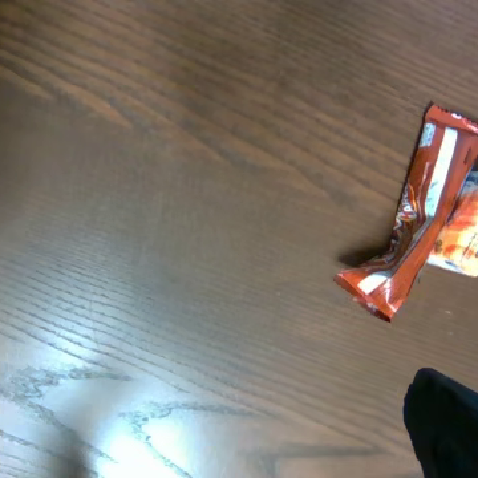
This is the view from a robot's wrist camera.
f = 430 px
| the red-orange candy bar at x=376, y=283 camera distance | 31cm |
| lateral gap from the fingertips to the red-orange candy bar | right by 13cm |
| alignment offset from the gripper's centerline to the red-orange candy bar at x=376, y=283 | right by 13cm and down by 9cm |
